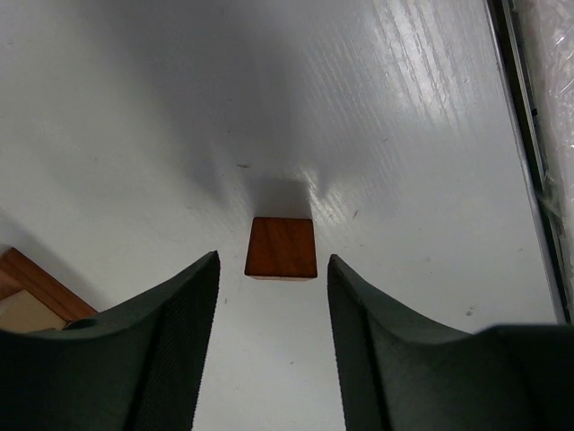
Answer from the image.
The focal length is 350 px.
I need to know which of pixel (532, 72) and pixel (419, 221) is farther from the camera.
I think pixel (419, 221).
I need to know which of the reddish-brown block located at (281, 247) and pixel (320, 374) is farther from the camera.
I think pixel (320, 374).
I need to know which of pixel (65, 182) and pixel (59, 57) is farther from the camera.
I think pixel (65, 182).
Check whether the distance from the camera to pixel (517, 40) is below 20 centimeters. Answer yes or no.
yes
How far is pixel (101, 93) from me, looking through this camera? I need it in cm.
Pixel (101, 93) sits about 14.1 centimeters away.
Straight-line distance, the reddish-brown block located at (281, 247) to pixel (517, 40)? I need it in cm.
Straight line: 12.1 centimeters.
